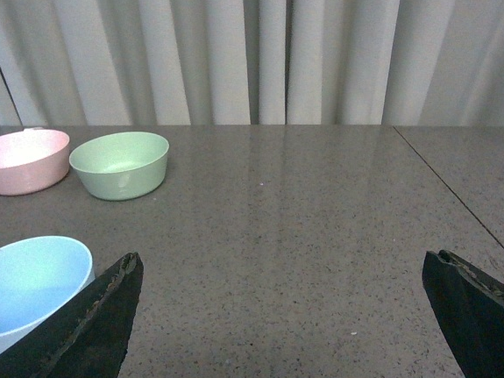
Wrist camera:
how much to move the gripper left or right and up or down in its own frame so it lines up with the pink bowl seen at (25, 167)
Left 26.5 centimetres, then down 11.9 centimetres
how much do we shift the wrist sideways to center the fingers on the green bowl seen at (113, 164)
Left 19.0 centimetres
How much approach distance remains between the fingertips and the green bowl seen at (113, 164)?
34.8 centimetres
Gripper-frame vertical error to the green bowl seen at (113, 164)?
Down 14.9 centimetres
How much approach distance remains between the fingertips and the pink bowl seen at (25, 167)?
28.0 centimetres
